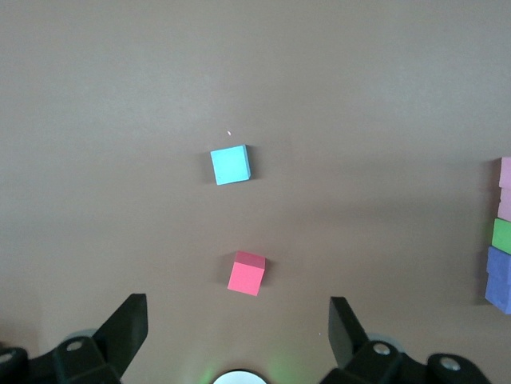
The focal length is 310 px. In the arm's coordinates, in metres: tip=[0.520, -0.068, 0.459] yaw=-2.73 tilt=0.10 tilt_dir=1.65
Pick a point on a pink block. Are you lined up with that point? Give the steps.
Pink block: at (247, 272)
Where the gripper would land: (260, 184)
Gap right in the picture ≈ -0.026 m
Gap up in the picture ≈ -0.163 m
Picture right, in the arm's axes = (cos(yaw), sin(yaw)) = (cos(-2.73), sin(-2.73)) = (-0.916, -0.400)
Picture up, in the arm's axes = (-sin(yaw), cos(yaw)) = (0.400, -0.916)
Move = gap right × picture right + gap up × picture up = -0.026 × (-0.916, -0.400) + (-0.163) × (0.400, -0.916) = (-0.041, 0.160) m
Target = tip + move = (0.520, -0.068) + (-0.041, 0.160) = (0.479, 0.092) m
Length of the move = √((-0.041)² + 0.160²) = 0.165 m
Lined up (within 0.02 m)? 0.165 ≥ 0.02, so no
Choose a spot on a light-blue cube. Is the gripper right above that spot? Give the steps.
Light-blue cube: at (231, 167)
Where the gripper would land: (260, 184)
Gap right in the picture ≈ -0.048 m
Gap up in the picture ≈ 0.042 m
Picture right, in the arm's axes = (cos(yaw), sin(yaw)) = (cos(-2.73), sin(-2.73)) = (-0.916, -0.400)
Picture up, in the arm's axes = (-sin(yaw), cos(yaw)) = (0.400, -0.916)
Move = gap right × picture right + gap up × picture up = -0.048 × (-0.916, -0.400) + 0.042 × (0.400, -0.916) = (0.061, -0.019) m
Target = tip + move = (0.520, -0.068) + (0.061, -0.019) = (0.581, -0.087) m
Length of the move = √(0.061² + (-0.019)²) = 0.064 m
Lined up (within 0.02 m)? 0.064 ≥ 0.02, so no
